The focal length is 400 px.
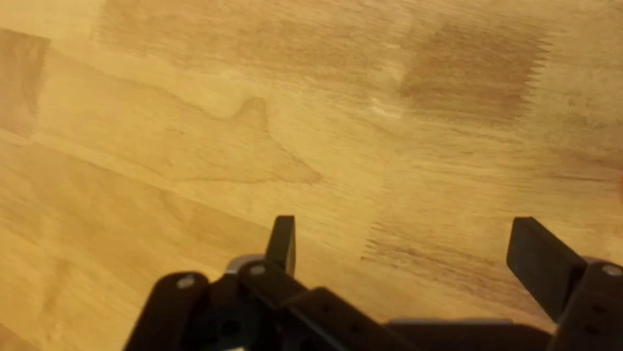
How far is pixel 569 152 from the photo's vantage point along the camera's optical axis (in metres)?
0.17

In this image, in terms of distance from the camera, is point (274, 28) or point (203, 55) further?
point (203, 55)

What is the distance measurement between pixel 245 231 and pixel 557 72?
17.5cm

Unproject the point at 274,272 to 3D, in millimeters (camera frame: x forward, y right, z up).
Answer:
(114, -10, -28)

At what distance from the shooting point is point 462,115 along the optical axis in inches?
7.29

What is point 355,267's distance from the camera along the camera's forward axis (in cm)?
20.7

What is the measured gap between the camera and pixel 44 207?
30.8 cm

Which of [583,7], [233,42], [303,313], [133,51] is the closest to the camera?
[303,313]

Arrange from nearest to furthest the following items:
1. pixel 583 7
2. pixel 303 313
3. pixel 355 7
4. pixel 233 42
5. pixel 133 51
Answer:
pixel 303 313 → pixel 583 7 → pixel 355 7 → pixel 233 42 → pixel 133 51

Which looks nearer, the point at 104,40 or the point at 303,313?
the point at 303,313

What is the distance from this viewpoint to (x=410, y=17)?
195 millimetres

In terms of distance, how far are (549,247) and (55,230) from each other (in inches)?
12.55

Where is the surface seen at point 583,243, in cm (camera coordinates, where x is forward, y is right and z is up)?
(16.5, 11.5, -2.9)

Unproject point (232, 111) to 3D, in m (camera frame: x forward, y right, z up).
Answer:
(0.238, -0.046, 0.038)

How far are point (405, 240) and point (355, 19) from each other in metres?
0.12

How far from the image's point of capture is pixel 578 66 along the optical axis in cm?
16.7

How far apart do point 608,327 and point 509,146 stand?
0.11 meters

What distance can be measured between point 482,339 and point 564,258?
0.05m

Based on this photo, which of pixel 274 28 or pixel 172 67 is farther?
pixel 172 67

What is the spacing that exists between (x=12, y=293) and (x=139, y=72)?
0.21 metres

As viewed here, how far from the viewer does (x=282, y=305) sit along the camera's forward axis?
9.3 cm

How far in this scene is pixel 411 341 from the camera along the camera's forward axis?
0.273ft

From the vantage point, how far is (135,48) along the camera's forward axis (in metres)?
0.27
